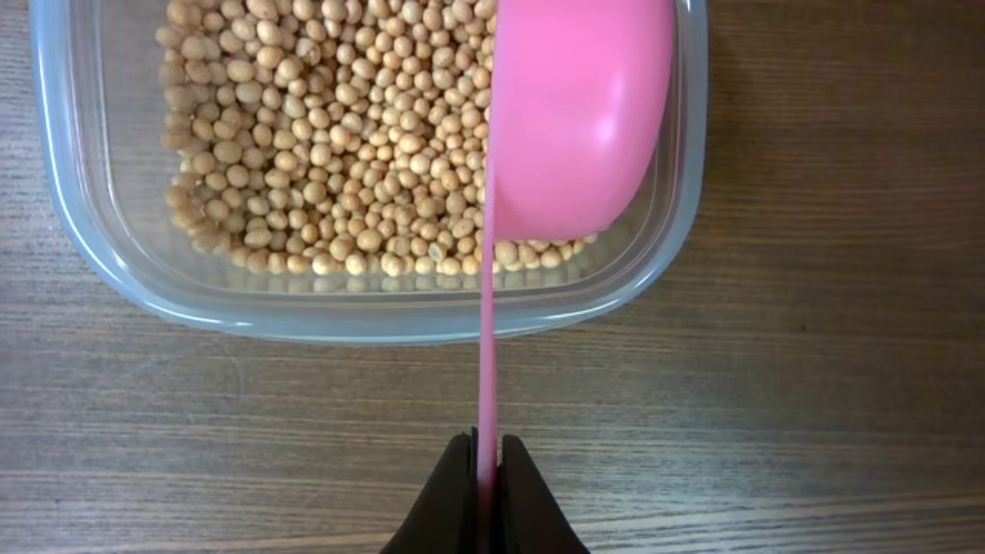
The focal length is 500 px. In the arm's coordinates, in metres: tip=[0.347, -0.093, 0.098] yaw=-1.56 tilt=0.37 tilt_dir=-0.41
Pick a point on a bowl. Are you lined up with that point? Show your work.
Bowl: at (97, 53)
Where the gripper would land: (445, 337)
Offset right in the picture ≈ -0.087 m
Offset up in the picture ≈ 0.085 m
Picture right, in the arm's axes = (cos(yaw), sin(yaw)) = (cos(-1.56), sin(-1.56)) = (0.011, -1.000)
Picture up, in the arm's axes = (-sin(yaw), cos(yaw)) = (1.000, 0.011)
Move = offset right × picture right + offset up × picture up = -0.087 × (0.011, -1.000) + 0.085 × (1.000, 0.011) = (0.084, 0.088) m
Goal = tip + move = (0.347, -0.093) + (0.084, 0.088) = (0.431, -0.005) m
Distance to move = √(0.084² + 0.088²) = 0.122 m
Lined up (within 0.02 m)? 0.122 ≥ 0.02, so no
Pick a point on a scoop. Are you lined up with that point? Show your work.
Scoop: at (582, 48)
Where the gripper would land: (445, 337)
Offset right in the picture ≈ 0.019 m
Offset up in the picture ≈ 0.078 m
Picture right, in the arm's axes = (cos(yaw), sin(yaw)) = (cos(-1.56), sin(-1.56)) = (0.011, -1.000)
Picture up, in the arm's axes = (-sin(yaw), cos(yaw)) = (1.000, 0.011)
Move = offset right × picture right + offset up × picture up = 0.019 × (0.011, -1.000) + 0.078 × (1.000, 0.011) = (0.078, -0.018) m
Goal = tip + move = (0.347, -0.093) + (0.078, -0.018) = (0.425, -0.111) m
Distance to move = √(0.078² + (-0.018)²) = 0.080 m
Lined up (within 0.02 m)? 0.080 ≥ 0.02, so no
